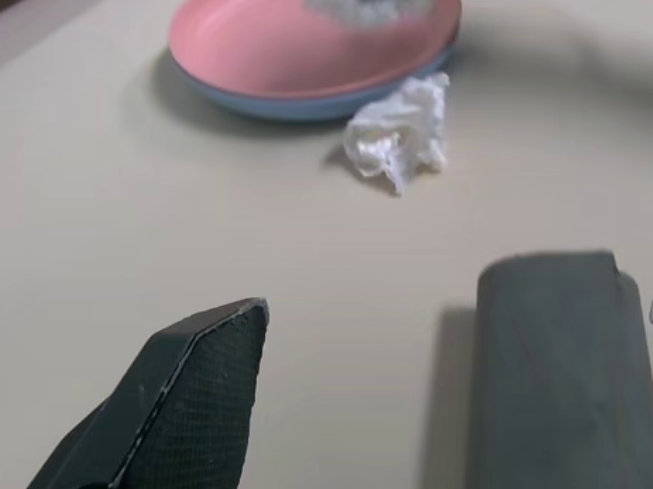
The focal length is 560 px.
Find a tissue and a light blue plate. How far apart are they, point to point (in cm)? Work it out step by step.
Tissue: at (395, 138), depth ≈ 29.8 cm
Light blue plate: at (344, 104), depth ≈ 31.8 cm
Difference in the image plane ≈ 3.8 cm
Depth difference = 31.8 − 29.8 = 2.0 cm
Straight-line distance = √(difference in the image plane² + depth difference²) = √(3.8² + 2.0²) = 4.3 cm
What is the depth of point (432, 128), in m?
0.293
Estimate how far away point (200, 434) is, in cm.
7.2
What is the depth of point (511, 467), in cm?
16.0
